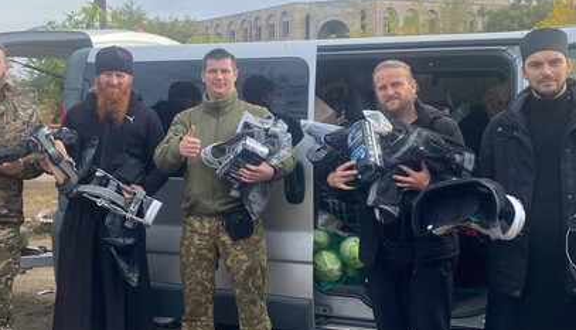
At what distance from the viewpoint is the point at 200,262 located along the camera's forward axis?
4.40 metres

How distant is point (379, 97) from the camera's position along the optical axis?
396cm

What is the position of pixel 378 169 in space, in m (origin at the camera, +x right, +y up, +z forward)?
(0.44, -0.02, 3.70)

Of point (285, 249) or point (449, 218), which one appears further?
point (285, 249)

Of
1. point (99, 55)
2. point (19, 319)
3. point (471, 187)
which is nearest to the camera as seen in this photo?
point (471, 187)

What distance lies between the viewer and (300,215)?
15.3ft

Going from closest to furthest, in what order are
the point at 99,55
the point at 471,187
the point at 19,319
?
the point at 471,187, the point at 99,55, the point at 19,319

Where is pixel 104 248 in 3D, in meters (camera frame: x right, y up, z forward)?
(-1.16, -0.52, 4.63)

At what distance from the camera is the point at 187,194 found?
445 cm

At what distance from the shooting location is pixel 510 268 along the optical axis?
11.5 ft

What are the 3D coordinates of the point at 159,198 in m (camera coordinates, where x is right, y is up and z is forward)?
(-0.86, -0.22, 4.94)

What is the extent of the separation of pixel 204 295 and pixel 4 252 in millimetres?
1261

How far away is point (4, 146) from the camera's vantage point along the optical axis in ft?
14.2

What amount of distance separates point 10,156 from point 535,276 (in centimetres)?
290

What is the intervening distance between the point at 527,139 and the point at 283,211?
1657 mm

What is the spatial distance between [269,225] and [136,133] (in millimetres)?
1008

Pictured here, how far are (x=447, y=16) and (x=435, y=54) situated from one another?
20.8 meters

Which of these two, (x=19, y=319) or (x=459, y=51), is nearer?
(x=459, y=51)

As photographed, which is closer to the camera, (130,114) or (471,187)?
(471,187)

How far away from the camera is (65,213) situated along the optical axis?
15.3 ft

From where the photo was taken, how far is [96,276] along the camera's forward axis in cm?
464

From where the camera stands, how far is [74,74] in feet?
16.6

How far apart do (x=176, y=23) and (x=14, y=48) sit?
28485 millimetres
